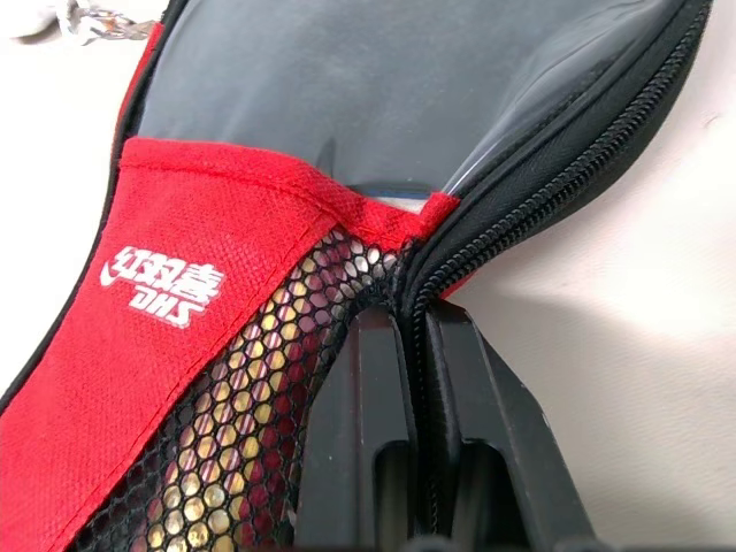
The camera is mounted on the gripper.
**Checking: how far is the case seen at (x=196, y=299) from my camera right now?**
10.7 cm

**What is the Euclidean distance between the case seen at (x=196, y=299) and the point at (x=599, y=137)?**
9.4 cm

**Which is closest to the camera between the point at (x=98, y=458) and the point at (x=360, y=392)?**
The point at (x=360, y=392)

